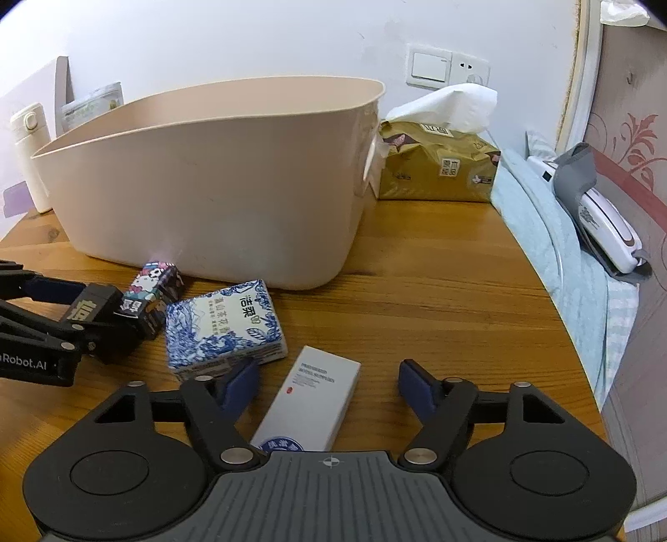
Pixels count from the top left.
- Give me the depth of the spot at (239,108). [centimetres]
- around 29.0 centimetres
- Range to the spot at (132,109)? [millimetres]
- around 268 millimetres
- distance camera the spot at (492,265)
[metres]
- around 0.235 metres
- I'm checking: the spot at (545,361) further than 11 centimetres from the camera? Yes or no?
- yes
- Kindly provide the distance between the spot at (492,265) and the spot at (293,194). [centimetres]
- around 18.0 centimetres
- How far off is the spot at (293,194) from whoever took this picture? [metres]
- around 0.144 metres
